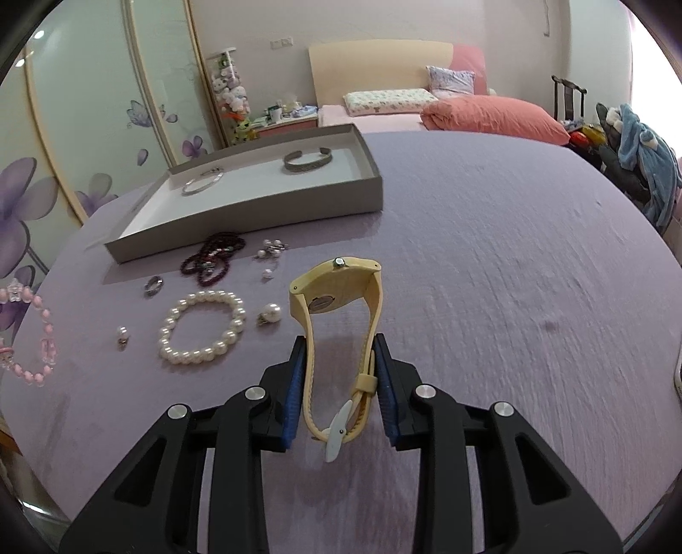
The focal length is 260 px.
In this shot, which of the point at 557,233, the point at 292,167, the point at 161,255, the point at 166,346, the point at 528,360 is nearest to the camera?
the point at 528,360

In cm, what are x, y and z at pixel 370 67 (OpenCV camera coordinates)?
(23.6, -164.0, 157.6)

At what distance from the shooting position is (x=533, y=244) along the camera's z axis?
0.603ft

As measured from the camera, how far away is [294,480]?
99 mm

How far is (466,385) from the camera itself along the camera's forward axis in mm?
122

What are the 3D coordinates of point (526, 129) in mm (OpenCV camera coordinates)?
(852, -676, 839)

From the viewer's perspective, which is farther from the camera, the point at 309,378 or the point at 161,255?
the point at 161,255

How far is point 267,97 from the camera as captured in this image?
1765 millimetres

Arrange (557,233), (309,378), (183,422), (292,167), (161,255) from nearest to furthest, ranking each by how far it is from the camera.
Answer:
(183,422), (309,378), (557,233), (161,255), (292,167)

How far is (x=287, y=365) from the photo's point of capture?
96mm

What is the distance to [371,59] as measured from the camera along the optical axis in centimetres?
152.5

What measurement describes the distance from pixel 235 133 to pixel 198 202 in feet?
6.49

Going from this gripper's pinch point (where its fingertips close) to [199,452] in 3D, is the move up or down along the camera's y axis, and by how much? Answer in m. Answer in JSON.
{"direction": "down", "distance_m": 0.020}

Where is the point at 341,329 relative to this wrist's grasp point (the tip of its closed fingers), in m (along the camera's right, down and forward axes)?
(0.000, -0.005, 0.029)

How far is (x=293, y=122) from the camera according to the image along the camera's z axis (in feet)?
5.48

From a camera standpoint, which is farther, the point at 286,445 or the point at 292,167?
the point at 292,167

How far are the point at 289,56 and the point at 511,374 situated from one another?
2.35m

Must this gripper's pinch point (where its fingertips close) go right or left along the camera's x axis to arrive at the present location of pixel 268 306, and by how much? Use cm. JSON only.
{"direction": "left", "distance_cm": 4.8}

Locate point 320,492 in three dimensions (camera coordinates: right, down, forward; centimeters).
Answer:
(-1.0, 10.3, 9.4)

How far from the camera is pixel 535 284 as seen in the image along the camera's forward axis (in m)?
0.16

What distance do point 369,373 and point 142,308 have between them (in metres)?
0.21

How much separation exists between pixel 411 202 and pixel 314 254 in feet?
0.36

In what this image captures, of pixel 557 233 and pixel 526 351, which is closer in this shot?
pixel 526 351

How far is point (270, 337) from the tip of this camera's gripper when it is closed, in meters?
0.06

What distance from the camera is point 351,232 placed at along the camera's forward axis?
0.22m

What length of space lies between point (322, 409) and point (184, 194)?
0.37 meters

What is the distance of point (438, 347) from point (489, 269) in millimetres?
79
